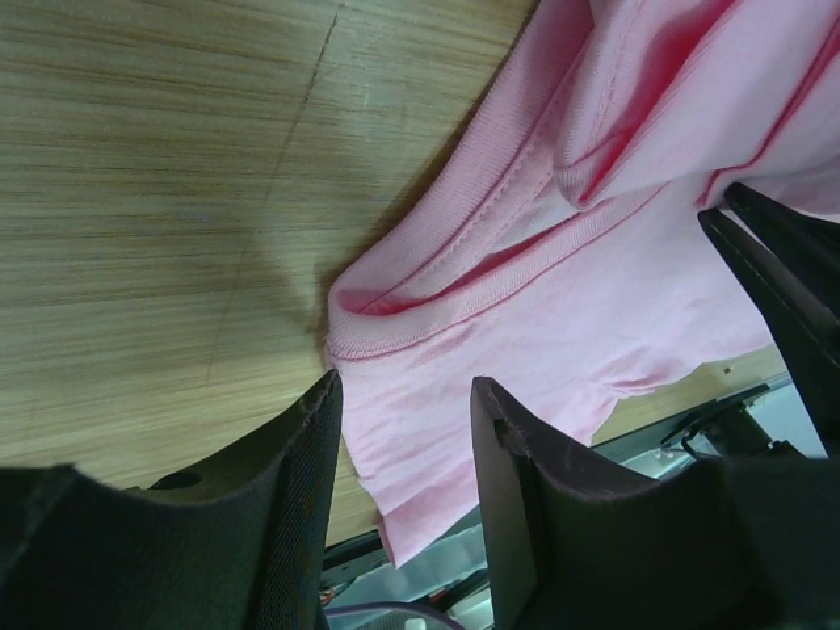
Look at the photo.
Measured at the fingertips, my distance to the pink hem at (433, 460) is 13.4 centimetres.
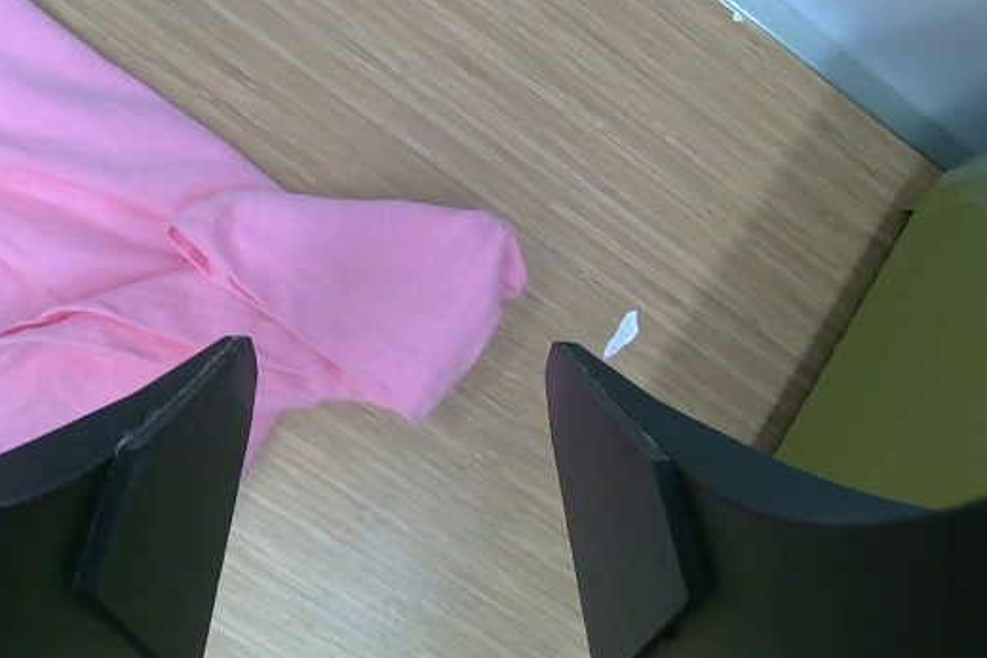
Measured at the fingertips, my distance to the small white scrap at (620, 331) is 24.8 centimetres.
